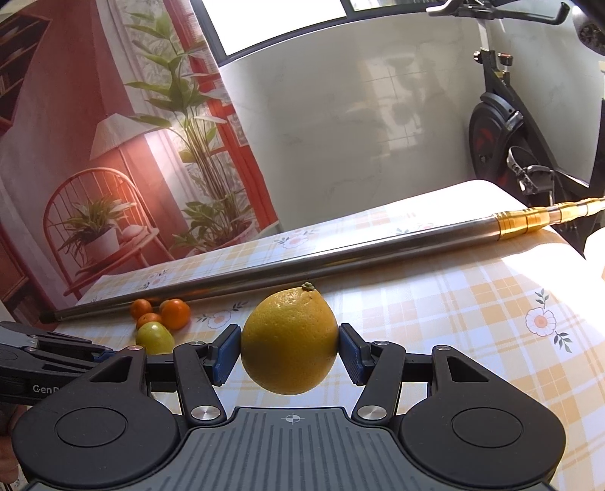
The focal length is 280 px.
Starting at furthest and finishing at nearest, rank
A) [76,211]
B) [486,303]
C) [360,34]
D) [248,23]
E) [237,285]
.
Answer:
[248,23]
[360,34]
[76,211]
[237,285]
[486,303]

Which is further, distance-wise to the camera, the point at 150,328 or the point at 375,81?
the point at 375,81

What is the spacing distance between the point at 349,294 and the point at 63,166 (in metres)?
1.024

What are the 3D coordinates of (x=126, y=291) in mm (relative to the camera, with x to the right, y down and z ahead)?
(-326, 55, 491)

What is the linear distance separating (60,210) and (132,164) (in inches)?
12.64

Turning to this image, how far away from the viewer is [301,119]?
118.1 centimetres

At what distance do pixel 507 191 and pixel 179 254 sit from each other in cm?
129.0

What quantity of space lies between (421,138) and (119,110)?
129.2 centimetres

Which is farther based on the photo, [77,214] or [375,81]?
[375,81]

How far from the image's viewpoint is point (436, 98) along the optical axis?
100.8 cm

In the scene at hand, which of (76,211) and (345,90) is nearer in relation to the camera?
(76,211)

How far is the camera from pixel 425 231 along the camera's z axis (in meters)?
0.269

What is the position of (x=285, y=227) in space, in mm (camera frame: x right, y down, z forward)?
(-29, -188, 1473)

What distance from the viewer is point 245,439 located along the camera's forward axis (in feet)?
0.158

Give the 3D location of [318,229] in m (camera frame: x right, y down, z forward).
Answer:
(0.042, -0.053, 0.430)

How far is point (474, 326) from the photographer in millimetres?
184

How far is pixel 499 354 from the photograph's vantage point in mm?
155

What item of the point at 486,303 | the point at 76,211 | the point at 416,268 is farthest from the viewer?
the point at 76,211

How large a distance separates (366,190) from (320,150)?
302 millimetres

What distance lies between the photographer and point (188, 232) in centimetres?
106.4

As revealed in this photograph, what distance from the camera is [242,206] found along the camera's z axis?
1.157 metres

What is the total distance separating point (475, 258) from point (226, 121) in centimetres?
106.0

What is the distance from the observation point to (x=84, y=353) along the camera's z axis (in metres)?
0.164
